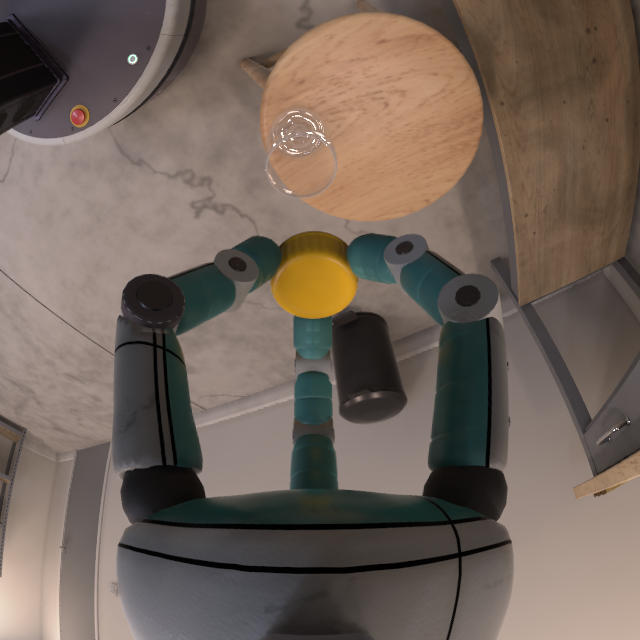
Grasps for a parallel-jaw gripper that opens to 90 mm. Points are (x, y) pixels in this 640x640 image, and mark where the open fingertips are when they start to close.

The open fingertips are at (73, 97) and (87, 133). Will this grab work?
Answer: Yes

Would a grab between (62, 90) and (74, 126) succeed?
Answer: No

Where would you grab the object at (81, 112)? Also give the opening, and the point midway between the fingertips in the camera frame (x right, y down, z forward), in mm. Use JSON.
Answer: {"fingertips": [[72, 100], [86, 131]], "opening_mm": 75, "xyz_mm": [-458, -388, 414]}

